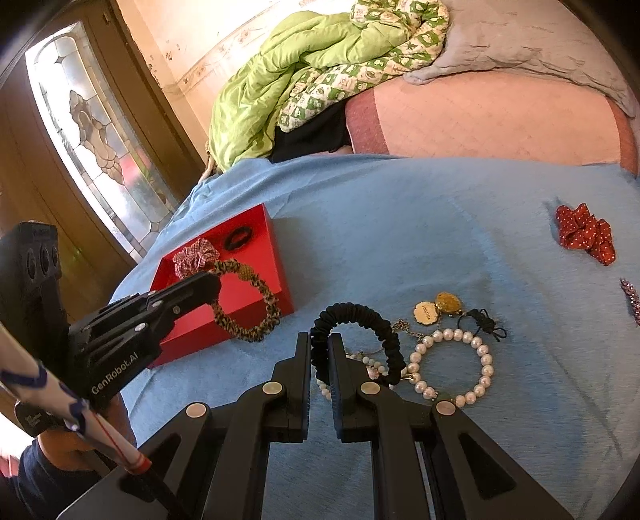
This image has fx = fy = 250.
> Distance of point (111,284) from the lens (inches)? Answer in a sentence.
Seen from the camera, point (111,284) lies at a depth of 30.0 inches.
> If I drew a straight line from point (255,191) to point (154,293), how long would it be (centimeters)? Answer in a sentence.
A string stretched from point (255,191) to point (154,293) would measure 42.9 centimeters.
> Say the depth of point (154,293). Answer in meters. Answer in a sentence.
Point (154,293) has a depth from the camera of 0.150 meters.
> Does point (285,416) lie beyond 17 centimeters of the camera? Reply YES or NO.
NO
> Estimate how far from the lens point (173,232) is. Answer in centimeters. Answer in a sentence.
From where the picture was taken, point (173,232) is about 58.0 centimeters away.
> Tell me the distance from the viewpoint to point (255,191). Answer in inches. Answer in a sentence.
Point (255,191) has a depth from the camera of 20.7 inches.
